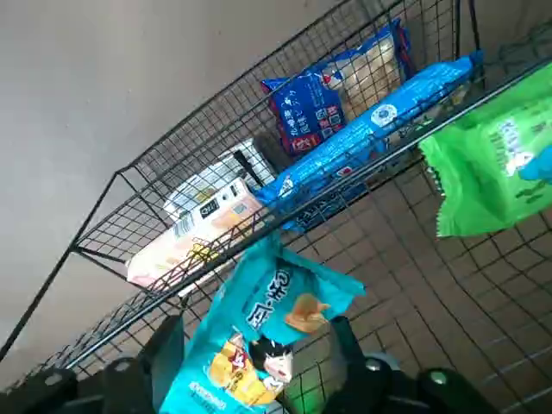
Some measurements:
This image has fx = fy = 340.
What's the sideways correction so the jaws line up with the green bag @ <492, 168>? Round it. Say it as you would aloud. Nine centimetres right
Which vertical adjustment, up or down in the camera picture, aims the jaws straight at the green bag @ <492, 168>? Up
